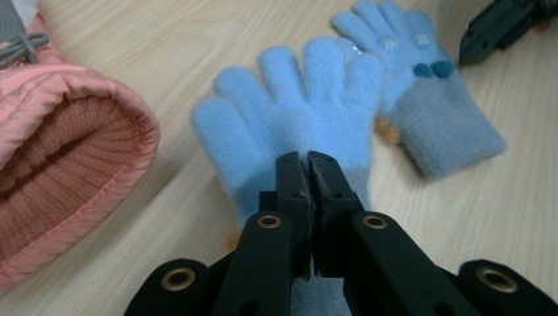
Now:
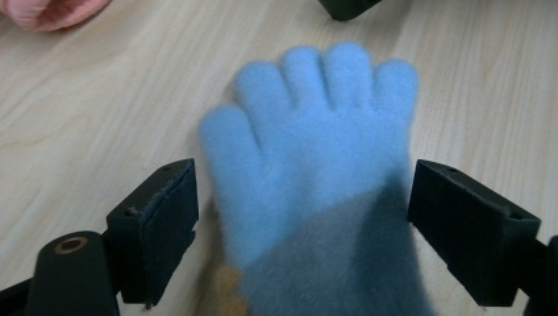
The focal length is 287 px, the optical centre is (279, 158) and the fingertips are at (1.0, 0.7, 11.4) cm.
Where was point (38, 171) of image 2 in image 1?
[213, 37]
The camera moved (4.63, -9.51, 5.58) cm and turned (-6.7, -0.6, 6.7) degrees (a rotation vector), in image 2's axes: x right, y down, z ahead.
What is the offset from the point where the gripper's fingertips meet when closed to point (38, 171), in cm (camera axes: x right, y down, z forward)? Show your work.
In image 1: (213, 37)
Lens distortion: small
With the camera's turn undone = (213, 37) rotated by (6.7, 0.6, -6.7) degrees = (196, 5)
Parallax in y = 5 − 171 = -166 px
Pixels from centre = 5 − 158 = -153 px
Depth = (focal length × move down − pixels from centre × move ahead) / parallax = (287 × (-9.51) − (-153) × 5.58) / (-166) = (-2729.37 − (-853.74)) / (-166) = -1875.63 / (-166) = 11.3 cm
Right of the camera = (x − centre x) × depth / focal length = (38 − 279) × 11.3 / 287 = -9.5 cm
Down from the camera = (y − centre y) × depth / focal length = (171 − 158) × 11.3 / 287 = 0.5 cm
From the fingertips = (right, down, depth) − fingertips = (-9.5, 0.5, 11.3) − (1.0, 0.7, 11.4) = (-10.5, -0.2, -0.1) cm
Between the fingers? no
